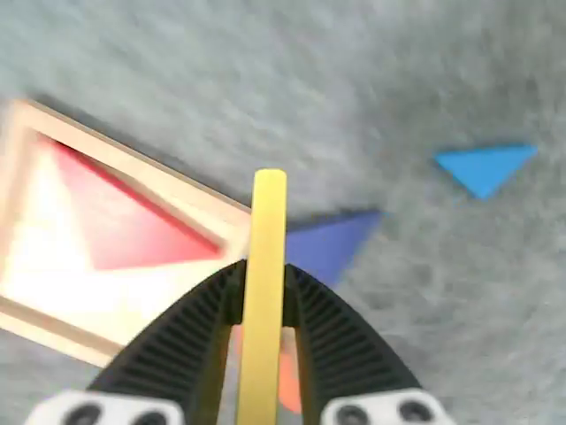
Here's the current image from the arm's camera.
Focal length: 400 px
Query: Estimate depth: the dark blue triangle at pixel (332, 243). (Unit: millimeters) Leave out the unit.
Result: 204
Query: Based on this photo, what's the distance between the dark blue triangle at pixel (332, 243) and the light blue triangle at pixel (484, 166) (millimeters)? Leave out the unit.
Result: 81
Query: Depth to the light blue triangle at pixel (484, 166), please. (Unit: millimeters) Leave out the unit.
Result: 192
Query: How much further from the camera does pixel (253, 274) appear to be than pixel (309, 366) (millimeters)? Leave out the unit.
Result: 24
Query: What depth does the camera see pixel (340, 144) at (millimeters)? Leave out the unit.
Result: 198
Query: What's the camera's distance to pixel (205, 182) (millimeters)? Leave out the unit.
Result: 206
